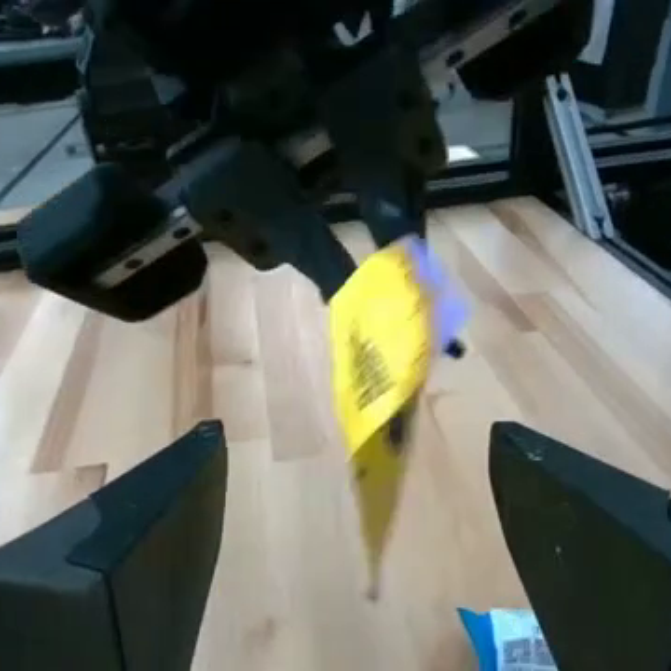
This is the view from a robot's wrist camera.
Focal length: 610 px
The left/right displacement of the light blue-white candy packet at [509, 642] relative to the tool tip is 6cm right.
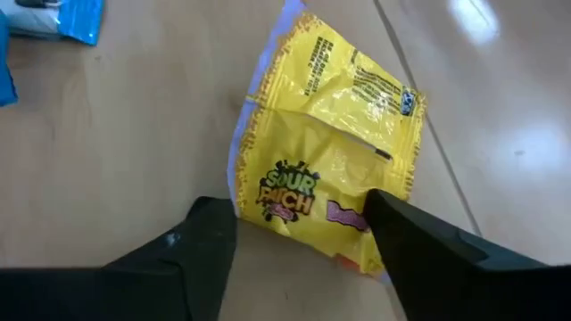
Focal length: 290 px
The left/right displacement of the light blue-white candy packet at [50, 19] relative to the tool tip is 10cm left.
